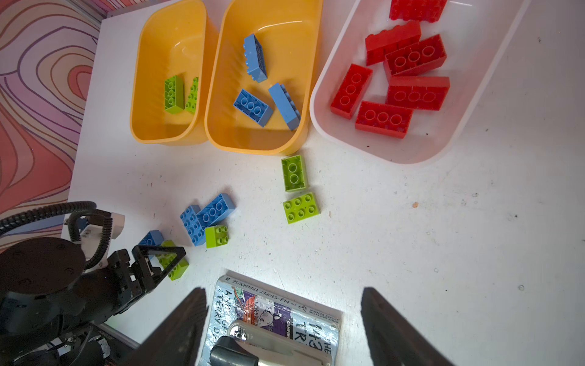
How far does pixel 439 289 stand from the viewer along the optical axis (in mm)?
248

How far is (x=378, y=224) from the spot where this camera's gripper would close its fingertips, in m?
0.228

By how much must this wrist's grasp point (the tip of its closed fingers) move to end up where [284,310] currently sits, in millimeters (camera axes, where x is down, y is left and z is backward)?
(121, -6, -197)

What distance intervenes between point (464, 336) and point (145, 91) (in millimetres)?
612

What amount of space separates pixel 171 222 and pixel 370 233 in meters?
0.363

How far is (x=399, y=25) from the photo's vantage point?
29.1 cm

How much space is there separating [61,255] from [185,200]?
0.203 meters

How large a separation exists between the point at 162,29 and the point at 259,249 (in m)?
0.451

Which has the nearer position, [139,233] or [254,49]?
[254,49]

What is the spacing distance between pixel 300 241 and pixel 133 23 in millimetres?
654

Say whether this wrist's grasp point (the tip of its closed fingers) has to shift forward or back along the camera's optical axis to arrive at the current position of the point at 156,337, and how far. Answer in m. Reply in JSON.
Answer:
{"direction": "back", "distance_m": 0.029}

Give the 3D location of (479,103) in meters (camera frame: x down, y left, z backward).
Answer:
(-0.091, -0.246, -0.254)

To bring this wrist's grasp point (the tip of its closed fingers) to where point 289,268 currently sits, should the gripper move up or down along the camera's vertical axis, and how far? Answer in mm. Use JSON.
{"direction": "down", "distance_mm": 74}

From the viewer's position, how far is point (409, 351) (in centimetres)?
6.1

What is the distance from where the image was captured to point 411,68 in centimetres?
26.1

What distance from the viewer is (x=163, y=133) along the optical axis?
433 millimetres

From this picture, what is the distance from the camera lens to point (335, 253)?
29.5cm

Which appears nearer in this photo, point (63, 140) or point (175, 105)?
point (175, 105)

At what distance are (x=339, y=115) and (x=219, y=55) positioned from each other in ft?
0.691

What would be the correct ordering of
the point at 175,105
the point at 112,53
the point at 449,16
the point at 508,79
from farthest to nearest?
the point at 112,53 → the point at 175,105 → the point at 449,16 → the point at 508,79

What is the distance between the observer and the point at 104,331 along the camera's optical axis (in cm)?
44.0

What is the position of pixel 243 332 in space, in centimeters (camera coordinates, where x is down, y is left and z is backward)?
(20.5, 5.4, -30.0)

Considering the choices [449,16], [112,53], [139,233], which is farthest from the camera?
[112,53]

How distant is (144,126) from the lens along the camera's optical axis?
40.5cm

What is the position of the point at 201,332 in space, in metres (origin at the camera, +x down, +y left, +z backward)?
(0.061, 0.034, -0.088)

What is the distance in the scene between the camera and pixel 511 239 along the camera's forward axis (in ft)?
0.756

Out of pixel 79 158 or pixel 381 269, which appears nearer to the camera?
pixel 381 269
